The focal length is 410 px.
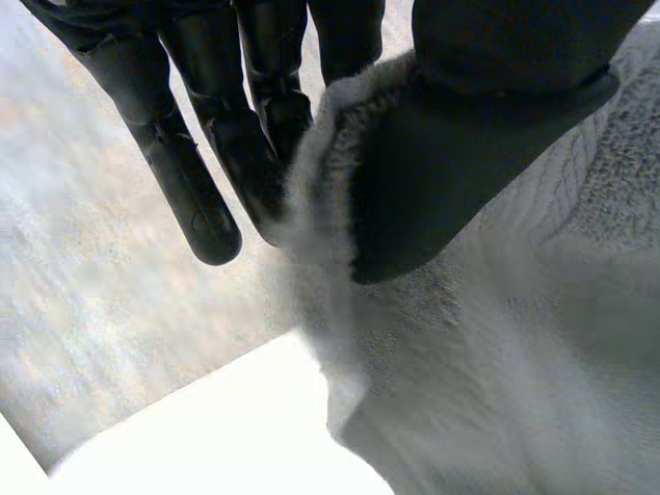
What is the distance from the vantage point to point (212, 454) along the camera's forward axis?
44.4 cm

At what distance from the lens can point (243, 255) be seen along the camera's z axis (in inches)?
22.96

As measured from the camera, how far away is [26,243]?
1.623ft

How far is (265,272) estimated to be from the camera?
1.956 feet

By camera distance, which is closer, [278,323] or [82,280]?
[82,280]

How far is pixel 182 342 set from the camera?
22.40 inches

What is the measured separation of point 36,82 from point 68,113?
4.5 centimetres

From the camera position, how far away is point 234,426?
0.470 metres

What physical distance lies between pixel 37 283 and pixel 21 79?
0.795 ft

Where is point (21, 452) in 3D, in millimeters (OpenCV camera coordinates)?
(-376, 251, 493)

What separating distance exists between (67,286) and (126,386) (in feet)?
0.508

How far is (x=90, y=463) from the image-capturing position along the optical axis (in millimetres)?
501

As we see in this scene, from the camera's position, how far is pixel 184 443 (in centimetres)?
47.5

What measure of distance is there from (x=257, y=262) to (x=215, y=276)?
0.061 metres

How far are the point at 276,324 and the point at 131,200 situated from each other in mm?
265

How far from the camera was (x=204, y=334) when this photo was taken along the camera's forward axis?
577mm

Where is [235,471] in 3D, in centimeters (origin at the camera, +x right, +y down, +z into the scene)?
(-9.7, 23.0, 41.4)

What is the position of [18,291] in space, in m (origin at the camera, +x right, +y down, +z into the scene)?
(-0.383, 0.054, 0.497)

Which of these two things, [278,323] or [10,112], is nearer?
[10,112]

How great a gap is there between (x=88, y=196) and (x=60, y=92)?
12.6 centimetres
